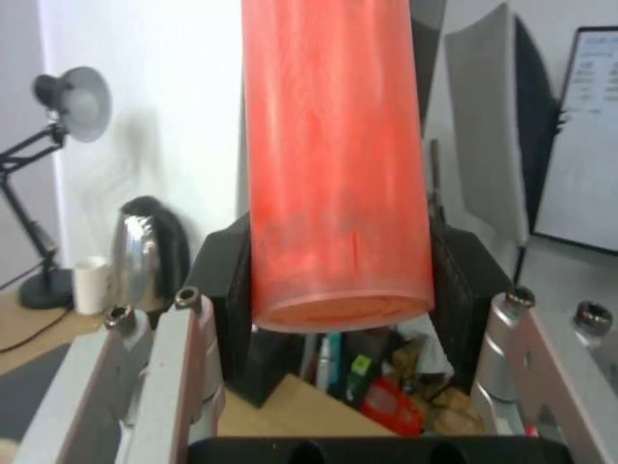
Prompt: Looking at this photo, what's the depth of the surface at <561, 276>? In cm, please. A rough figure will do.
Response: The surface at <561, 276> sits about 215 centimetres away.

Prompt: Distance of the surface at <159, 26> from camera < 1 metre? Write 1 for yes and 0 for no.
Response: 1

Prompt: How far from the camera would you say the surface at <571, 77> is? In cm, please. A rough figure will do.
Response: The camera is 182 centimetres from the surface at <571, 77>.

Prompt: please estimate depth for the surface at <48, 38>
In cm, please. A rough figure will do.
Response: Looks like 100 centimetres.

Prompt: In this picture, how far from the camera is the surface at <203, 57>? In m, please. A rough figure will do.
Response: The depth is 0.70 metres.

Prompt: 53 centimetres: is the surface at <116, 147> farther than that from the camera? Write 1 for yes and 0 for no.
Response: 1

